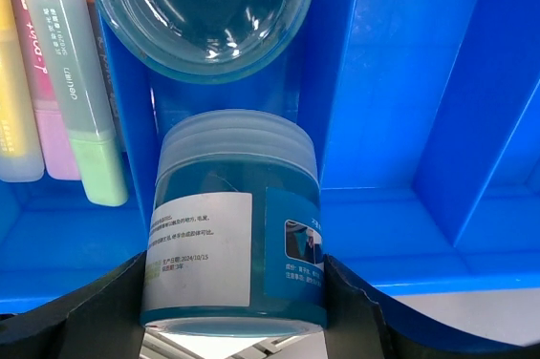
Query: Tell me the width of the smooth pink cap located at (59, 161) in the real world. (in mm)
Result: 15
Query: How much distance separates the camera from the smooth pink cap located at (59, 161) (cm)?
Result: 19.2
